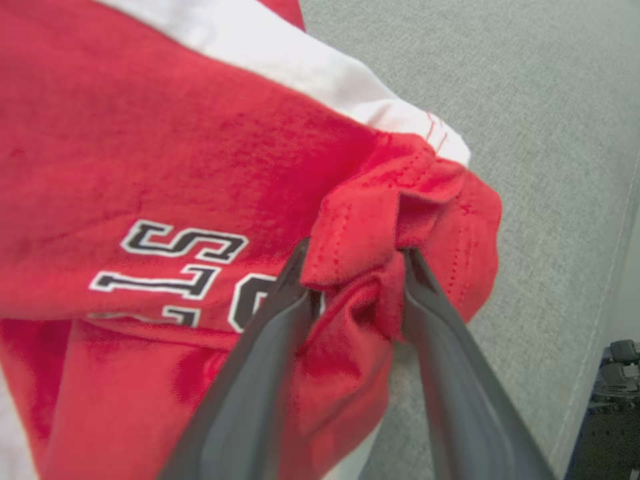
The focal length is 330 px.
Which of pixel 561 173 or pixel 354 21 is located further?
pixel 354 21

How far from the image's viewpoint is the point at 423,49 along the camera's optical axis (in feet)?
0.60

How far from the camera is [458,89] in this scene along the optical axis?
0.550 feet

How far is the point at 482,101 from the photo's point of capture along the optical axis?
165 millimetres

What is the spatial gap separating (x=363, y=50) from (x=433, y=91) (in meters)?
0.05

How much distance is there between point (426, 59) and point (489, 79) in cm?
3.8

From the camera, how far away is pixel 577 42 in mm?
199

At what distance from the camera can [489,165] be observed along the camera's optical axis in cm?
14.6

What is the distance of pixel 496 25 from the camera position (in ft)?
0.66

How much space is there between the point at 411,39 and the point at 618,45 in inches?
6.40

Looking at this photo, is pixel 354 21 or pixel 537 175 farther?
pixel 354 21

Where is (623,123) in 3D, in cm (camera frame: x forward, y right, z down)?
(17.0, 17.6, -6.8)

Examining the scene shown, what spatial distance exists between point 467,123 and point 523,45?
0.309 ft

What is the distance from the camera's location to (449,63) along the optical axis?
17.8 cm

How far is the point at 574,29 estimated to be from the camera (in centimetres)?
20.7

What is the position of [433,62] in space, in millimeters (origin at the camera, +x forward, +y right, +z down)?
(178, 64, -102)

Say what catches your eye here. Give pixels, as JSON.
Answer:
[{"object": "garment", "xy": [119, 167]}]
